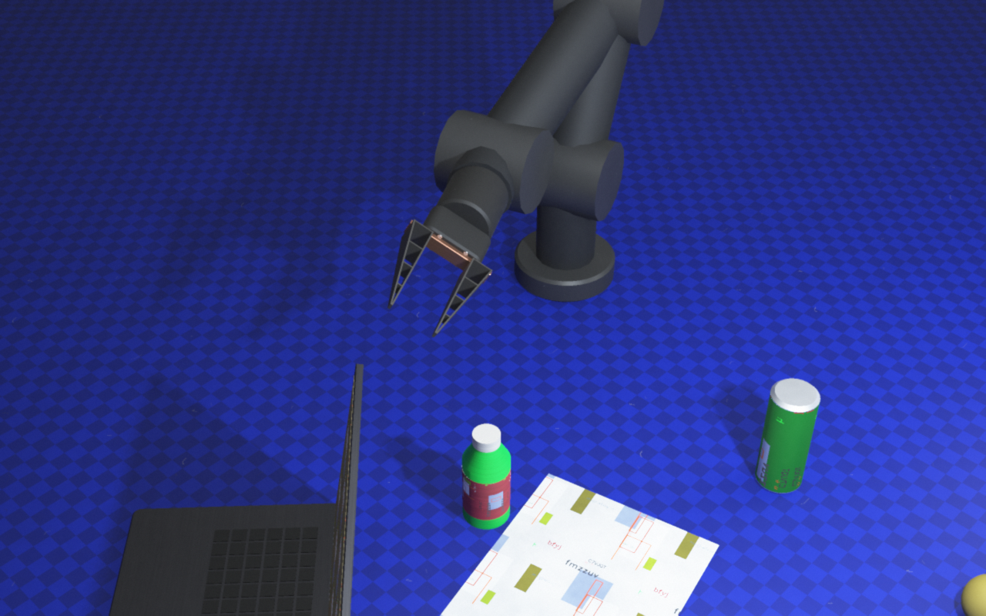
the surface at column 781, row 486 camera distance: 1.42 metres
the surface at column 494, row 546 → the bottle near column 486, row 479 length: 0.08 metres
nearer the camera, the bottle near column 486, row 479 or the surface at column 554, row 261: the bottle near column 486, row 479
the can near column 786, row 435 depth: 1.38 metres
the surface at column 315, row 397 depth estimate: 1.56 metres
